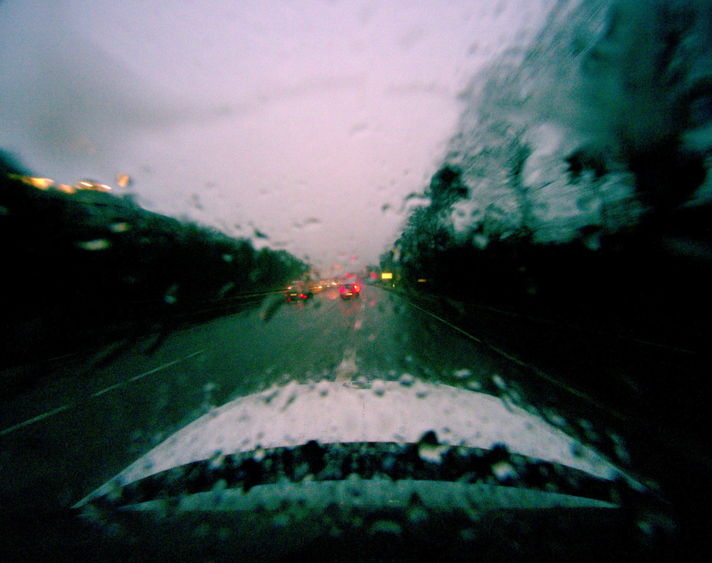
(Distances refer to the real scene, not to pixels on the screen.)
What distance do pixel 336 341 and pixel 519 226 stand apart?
44.7ft

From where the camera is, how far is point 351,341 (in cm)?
681

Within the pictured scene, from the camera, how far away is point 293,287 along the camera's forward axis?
20247 mm

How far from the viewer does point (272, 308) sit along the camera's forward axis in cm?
1994

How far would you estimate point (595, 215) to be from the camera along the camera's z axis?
1228 centimetres

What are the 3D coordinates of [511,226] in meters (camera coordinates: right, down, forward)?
(8.78, -3.08, 15.52)

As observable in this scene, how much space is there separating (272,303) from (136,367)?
1477 cm

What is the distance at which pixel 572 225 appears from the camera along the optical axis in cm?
1256

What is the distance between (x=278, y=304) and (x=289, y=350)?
14522 millimetres

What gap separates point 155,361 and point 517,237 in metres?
19.9

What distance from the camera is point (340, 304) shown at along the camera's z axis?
73.4 feet

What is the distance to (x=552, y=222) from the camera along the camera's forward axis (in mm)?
12924

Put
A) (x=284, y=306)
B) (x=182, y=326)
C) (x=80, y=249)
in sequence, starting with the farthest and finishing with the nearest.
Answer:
1. (x=80, y=249)
2. (x=284, y=306)
3. (x=182, y=326)

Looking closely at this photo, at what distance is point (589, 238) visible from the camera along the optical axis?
12.3m

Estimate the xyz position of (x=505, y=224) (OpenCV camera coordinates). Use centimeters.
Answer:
(843, -318, 1559)

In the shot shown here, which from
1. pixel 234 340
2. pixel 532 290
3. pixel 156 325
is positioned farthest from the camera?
pixel 532 290

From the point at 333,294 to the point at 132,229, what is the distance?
29585mm

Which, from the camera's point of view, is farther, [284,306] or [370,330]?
[284,306]

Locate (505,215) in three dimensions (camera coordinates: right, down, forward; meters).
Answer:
(10.23, -4.52, 18.88)

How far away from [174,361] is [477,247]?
3205 cm

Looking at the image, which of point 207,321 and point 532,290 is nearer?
point 207,321

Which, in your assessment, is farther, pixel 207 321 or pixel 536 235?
pixel 536 235

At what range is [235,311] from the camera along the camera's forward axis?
16.8 meters
